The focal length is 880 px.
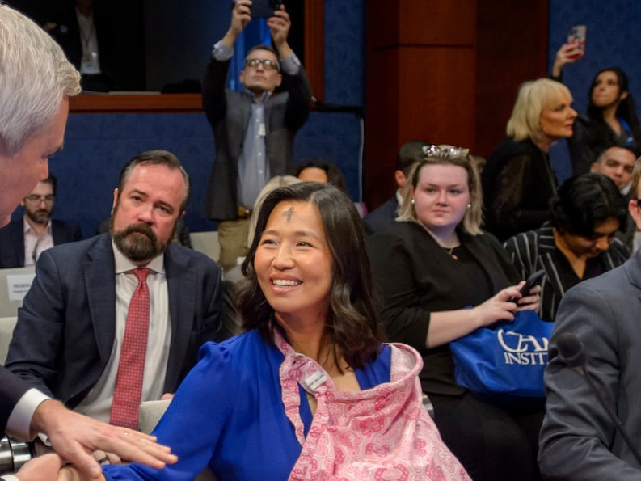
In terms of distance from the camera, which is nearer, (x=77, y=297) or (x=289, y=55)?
(x=77, y=297)

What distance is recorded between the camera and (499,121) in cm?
688

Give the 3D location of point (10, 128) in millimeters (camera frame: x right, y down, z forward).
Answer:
(-410, -148, 1147)

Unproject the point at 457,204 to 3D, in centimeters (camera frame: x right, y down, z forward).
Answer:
(48, -12, 321)

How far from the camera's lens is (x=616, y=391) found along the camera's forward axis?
6.57 feet

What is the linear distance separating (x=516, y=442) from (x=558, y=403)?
3.16 ft

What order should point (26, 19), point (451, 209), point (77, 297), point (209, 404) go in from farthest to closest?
point (451, 209), point (77, 297), point (209, 404), point (26, 19)

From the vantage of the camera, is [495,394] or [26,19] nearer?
[26,19]

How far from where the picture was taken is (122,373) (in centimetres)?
261

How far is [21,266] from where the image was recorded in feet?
15.1

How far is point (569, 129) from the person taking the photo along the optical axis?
4742 mm

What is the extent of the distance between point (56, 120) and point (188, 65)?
31.8 ft

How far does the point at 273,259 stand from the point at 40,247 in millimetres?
3220

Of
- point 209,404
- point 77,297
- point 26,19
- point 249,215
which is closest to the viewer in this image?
point 26,19

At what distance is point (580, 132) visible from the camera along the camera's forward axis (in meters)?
5.56

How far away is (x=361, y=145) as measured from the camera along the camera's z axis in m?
6.78

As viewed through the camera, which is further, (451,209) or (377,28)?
(377,28)

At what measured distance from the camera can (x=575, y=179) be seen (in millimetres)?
3234

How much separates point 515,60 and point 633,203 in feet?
16.2

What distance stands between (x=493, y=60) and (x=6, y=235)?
3.93 meters

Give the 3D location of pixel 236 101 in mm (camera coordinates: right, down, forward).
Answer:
(-481, -782, 5037)

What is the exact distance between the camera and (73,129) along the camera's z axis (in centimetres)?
602

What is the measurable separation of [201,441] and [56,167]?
15.5 feet
